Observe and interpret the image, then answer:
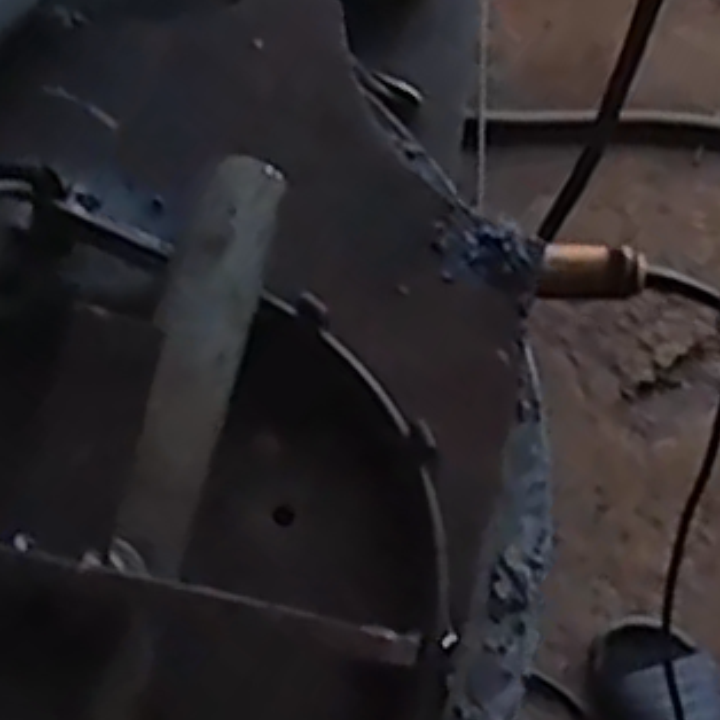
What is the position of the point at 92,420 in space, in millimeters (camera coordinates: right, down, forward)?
(-74, 17, 367)

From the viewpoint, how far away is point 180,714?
42.0cm

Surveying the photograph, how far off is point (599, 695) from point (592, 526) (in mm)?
165

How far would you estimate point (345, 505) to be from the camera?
18.48 inches

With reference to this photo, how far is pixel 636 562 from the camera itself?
1273mm

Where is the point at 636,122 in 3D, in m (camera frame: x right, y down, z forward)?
(0.295, -0.253, 1.371)

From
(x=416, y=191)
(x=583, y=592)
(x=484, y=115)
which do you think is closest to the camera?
(x=416, y=191)

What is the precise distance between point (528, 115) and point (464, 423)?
97.5cm

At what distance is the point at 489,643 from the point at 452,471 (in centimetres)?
6.2

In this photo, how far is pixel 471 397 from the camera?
0.470 meters

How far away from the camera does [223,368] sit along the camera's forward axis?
17.02 inches

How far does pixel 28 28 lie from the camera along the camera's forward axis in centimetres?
51.6

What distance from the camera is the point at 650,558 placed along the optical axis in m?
1.271

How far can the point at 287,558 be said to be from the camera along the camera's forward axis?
17.91 inches

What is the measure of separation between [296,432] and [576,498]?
2.838ft

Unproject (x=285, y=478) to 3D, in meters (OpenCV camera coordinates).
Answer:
(-0.026, 0.042, 0.466)

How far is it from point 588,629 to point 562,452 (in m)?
0.175

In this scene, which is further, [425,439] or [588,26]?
[588,26]

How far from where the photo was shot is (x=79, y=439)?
1.210 ft

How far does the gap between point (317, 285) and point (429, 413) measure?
0.063 metres

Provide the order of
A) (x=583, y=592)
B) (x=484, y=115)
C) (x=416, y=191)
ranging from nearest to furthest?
(x=416, y=191) < (x=583, y=592) < (x=484, y=115)
